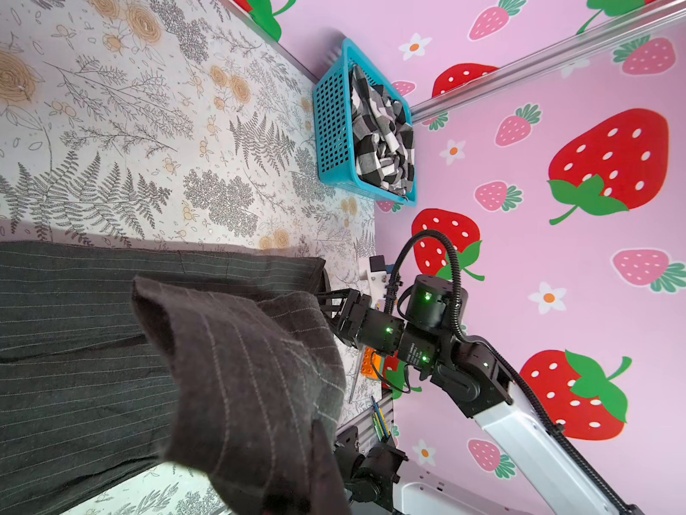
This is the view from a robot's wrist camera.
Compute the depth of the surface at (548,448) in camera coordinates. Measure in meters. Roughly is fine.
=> 0.35 m
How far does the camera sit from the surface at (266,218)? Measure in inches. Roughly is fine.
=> 19 in
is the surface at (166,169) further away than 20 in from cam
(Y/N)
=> N
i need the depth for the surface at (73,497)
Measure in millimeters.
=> 230 mm
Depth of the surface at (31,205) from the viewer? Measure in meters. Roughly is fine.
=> 0.23 m
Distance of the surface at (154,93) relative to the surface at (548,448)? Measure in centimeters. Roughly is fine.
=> 62 cm
